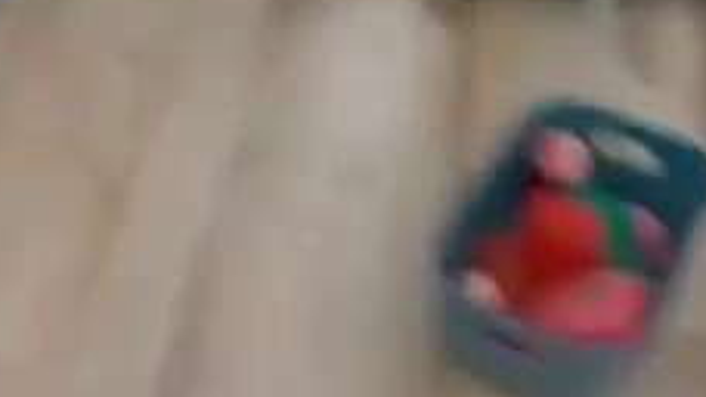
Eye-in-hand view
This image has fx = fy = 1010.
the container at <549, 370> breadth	11 cm.
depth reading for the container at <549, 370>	44 cm.
